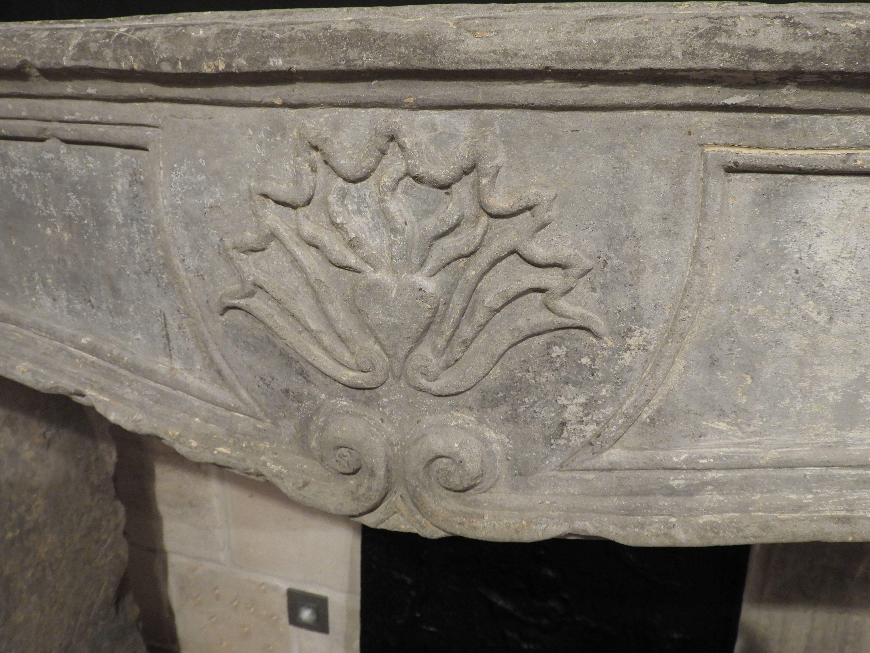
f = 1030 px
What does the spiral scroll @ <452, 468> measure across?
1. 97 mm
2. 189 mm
1.
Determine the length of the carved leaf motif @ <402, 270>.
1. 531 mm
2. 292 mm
2.
